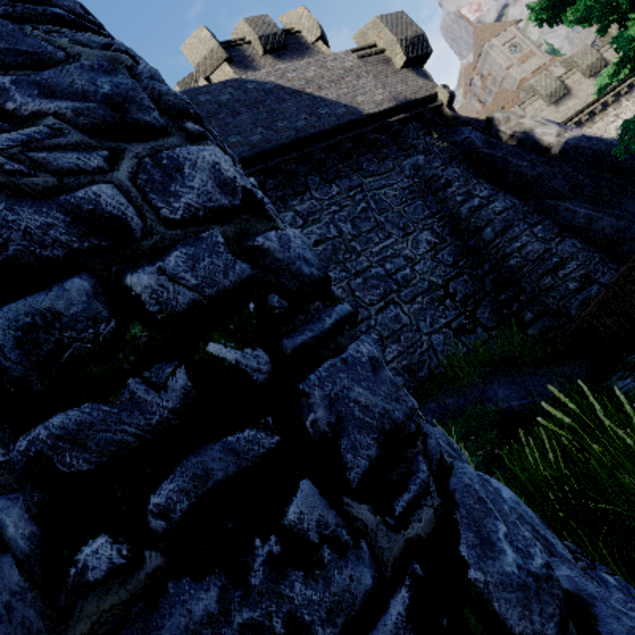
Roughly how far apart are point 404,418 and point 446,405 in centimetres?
877

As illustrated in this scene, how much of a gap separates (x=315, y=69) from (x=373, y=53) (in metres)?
2.40

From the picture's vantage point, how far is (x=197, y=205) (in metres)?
2.12

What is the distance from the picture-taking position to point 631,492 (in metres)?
4.69

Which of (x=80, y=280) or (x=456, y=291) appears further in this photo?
(x=456, y=291)

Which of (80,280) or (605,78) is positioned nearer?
(80,280)

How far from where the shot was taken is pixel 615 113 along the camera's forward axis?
104 feet

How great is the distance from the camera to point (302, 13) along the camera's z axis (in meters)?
21.2

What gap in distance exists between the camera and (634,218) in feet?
42.9

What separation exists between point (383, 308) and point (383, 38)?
9288mm

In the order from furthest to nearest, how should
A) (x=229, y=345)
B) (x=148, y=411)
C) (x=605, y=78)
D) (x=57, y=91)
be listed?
(x=605, y=78), (x=57, y=91), (x=229, y=345), (x=148, y=411)

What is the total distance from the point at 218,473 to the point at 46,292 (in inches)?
30.4

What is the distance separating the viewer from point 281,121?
1278cm

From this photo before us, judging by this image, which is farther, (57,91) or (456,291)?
(456,291)

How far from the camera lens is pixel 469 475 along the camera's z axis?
225 centimetres

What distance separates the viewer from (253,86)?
13.0 metres

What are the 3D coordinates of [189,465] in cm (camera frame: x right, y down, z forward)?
(-39, 43, 157)

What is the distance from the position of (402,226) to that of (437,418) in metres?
5.15

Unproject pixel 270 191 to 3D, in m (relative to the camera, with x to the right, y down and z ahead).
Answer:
(-1.18, -3.19, 12.34)

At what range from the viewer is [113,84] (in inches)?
85.6

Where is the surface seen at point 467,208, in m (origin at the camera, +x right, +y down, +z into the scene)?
(3.97, -2.97, 13.68)

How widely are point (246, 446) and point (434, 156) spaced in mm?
14736

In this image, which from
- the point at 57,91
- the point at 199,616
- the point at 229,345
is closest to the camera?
the point at 199,616
